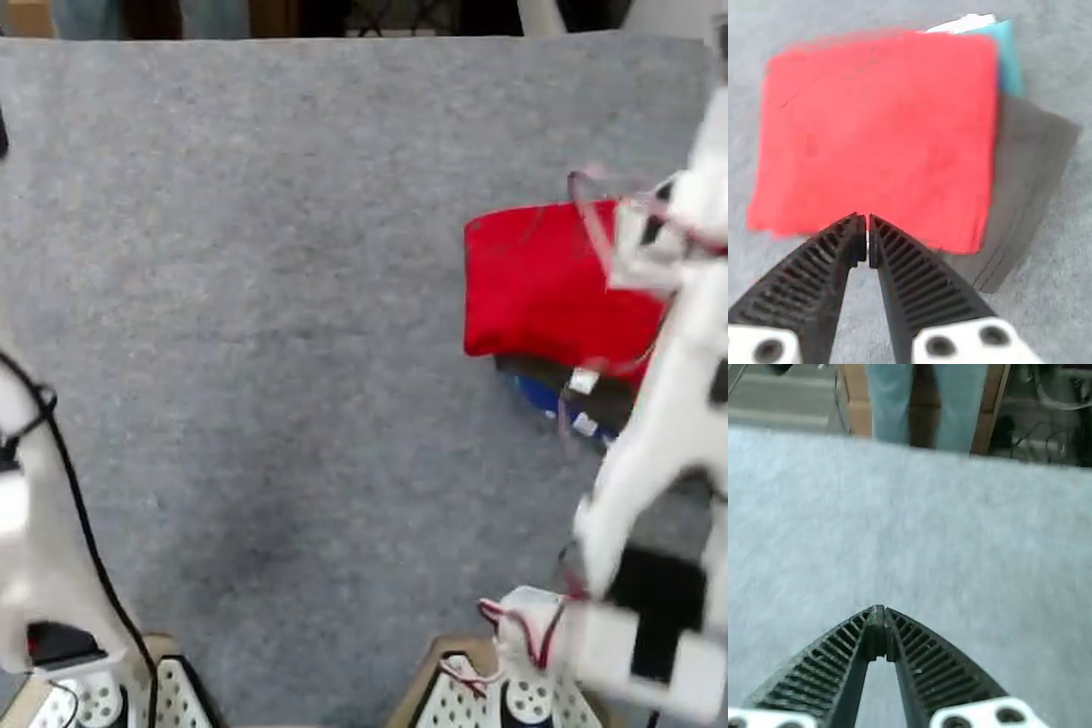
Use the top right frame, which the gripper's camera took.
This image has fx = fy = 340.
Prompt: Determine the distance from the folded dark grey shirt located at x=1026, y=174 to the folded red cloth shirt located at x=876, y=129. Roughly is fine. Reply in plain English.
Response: About 11 cm apart.

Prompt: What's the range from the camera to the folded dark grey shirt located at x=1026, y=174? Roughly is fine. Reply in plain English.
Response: 24 cm.

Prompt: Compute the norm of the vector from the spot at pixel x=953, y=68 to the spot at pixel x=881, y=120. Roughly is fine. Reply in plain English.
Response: approx 6 cm

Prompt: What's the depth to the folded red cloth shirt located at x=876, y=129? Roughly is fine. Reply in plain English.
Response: Estimated at 24 cm.

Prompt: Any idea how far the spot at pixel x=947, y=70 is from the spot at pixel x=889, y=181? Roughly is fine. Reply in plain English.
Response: Around 9 cm.

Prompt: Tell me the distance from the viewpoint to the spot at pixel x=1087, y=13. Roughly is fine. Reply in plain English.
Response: It's 31 cm away.

